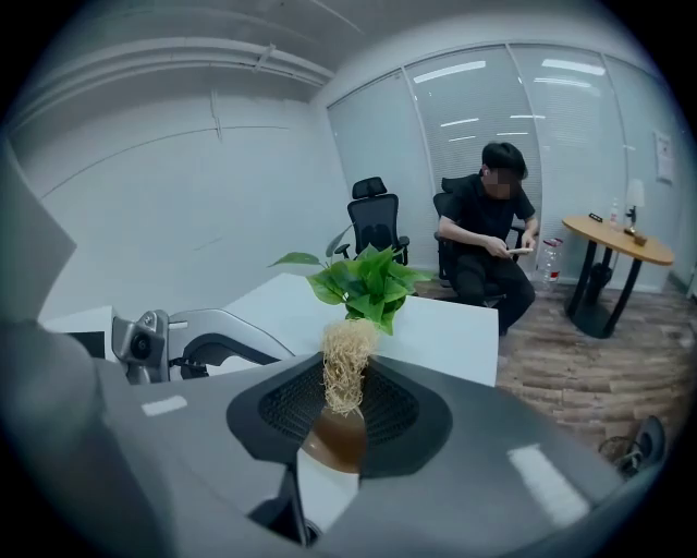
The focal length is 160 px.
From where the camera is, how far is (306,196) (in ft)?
6.04

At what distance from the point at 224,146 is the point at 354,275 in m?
1.94

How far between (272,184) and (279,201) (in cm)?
19.2

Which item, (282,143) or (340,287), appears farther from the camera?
(282,143)

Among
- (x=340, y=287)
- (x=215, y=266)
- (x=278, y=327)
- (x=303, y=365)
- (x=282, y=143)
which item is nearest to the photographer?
(x=303, y=365)

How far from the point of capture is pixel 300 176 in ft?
5.75

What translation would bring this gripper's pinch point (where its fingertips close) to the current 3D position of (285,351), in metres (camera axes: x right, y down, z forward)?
(-0.041, 0.006, 0.010)

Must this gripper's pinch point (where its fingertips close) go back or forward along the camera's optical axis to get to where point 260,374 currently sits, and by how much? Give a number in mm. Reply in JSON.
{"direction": "back", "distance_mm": 40}

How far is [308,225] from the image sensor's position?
1.90 meters

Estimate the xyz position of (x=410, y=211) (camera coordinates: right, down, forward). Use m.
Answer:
(0.707, -0.718, 1.747)

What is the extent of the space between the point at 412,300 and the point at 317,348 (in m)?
0.26

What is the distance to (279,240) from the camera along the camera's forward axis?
5.446 feet

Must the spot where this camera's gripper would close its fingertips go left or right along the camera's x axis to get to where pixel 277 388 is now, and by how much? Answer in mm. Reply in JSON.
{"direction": "left", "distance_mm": 22}

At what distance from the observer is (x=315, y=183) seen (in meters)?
1.90

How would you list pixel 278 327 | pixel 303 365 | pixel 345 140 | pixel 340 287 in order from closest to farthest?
pixel 303 365 → pixel 340 287 → pixel 278 327 → pixel 345 140

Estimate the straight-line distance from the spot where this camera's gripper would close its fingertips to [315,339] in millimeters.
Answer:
281

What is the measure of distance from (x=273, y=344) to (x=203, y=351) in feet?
0.19

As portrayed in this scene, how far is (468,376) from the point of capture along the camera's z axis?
0.643 feet

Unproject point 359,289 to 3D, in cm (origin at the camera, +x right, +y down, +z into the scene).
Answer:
(2.0, 2.4, 27.1)

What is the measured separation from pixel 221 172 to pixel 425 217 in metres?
2.12

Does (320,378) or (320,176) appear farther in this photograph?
(320,176)

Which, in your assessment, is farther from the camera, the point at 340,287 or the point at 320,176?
the point at 320,176

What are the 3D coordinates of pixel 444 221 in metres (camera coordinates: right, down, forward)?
(0.542, -0.297, 0.821)

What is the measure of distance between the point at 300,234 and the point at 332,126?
5.211 ft

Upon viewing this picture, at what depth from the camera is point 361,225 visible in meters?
1.64

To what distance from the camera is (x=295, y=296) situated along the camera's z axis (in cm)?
56.5

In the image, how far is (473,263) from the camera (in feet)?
2.74
